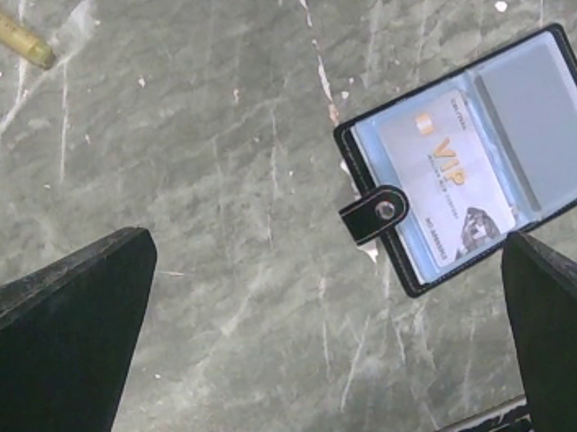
Query: Along the approach direction, how far must the gripper still advance to reach the pale VIP card? Round it. Use a full sentence.
Result: Measured along the approach axis, the fingertips are short of the pale VIP card by 6 in.
Query: Quick one: lateral offset from the jaws to the pale VIP card? Round it. Use a full sentence.
Result: The arm's lateral step to align the jaws with the pale VIP card is 2 in right.
Query: Tell me how much farther the gripper must advance to line up with the card holder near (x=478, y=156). Round it. Use a full sentence.
Result: To be level with the card holder, the gripper must still advance 6 in.
Query: Is the card holder left or right of the gripper, and by how much? Round it. Use a full sentence.
Result: Lining my fingers up with the card holder takes a sideways move of 3 in right.
